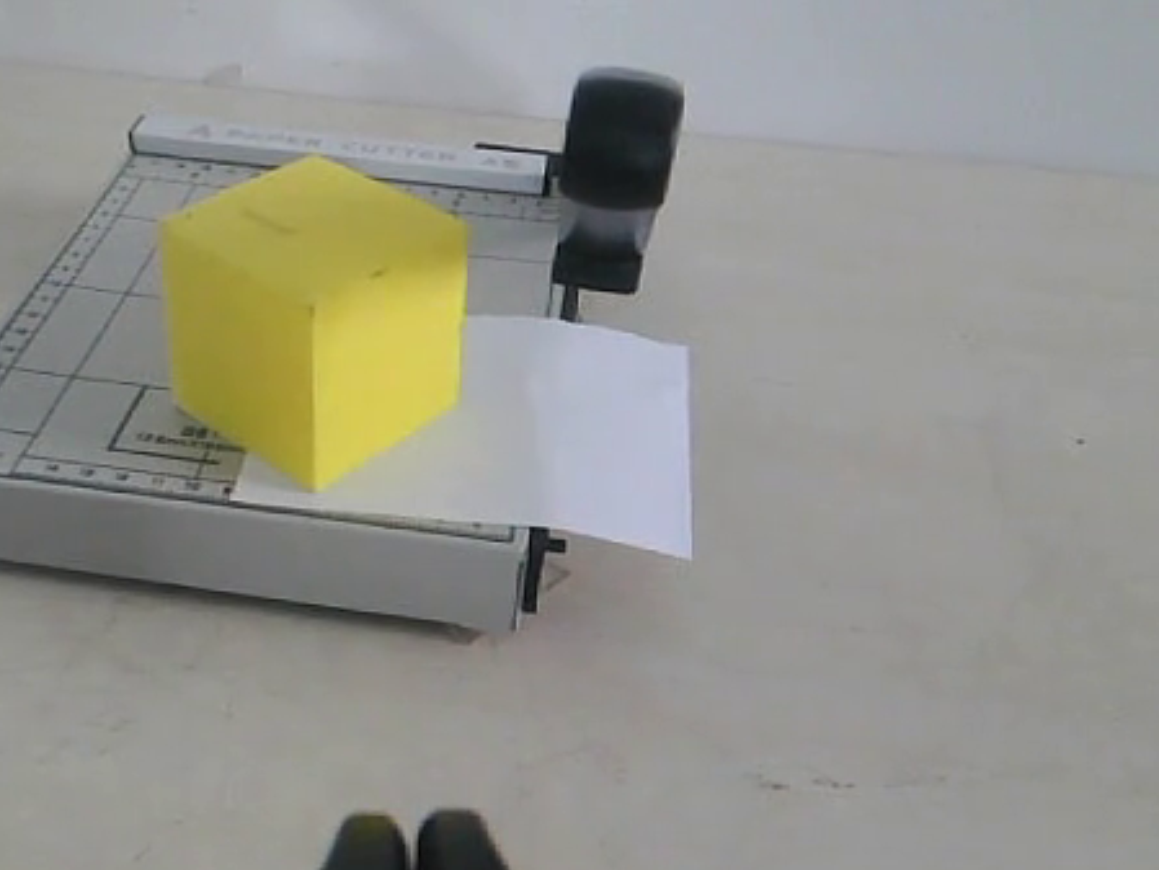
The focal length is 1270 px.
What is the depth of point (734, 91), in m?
0.609
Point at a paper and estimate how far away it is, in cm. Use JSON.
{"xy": [566, 429], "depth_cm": 38.0}
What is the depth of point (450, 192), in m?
0.490
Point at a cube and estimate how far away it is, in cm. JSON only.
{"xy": [313, 282], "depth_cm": 32.2}
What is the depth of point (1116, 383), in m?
0.471
